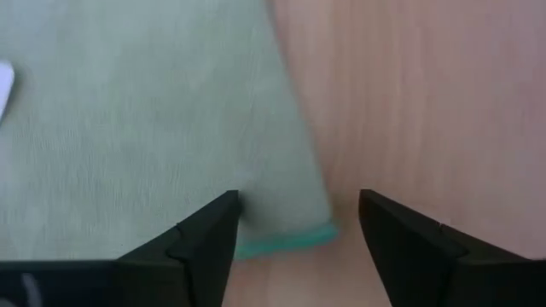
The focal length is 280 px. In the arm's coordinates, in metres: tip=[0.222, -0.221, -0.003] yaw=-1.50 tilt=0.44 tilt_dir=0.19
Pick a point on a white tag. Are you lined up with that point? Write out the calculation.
White tag: pixel (6, 69)
Where the gripper would land: (300, 202)
Error right in the image ≈ -0.139 m
Error up in the image ≈ 0.063 m
Image right, in the arm's axes = (cos(yaw), sin(yaw)) = (cos(-1.50), sin(-1.50)) = (0.071, -0.997)
Image up, in the arm's axes = (-sin(yaw), cos(yaw)) = (0.997, 0.071)
Move = error right * image right + error up * image up = -0.139 * (0.071, -0.997) + 0.063 * (0.997, 0.071) = (0.053, 0.143) m
New position = tip + move = (0.222, -0.221) + (0.053, 0.143) = (0.275, -0.078) m
Distance to move = sqrt(0.053^2 + 0.143^2) = 0.153 m
Lined up (within 0.02 m)? 0.153 >= 0.02, so no
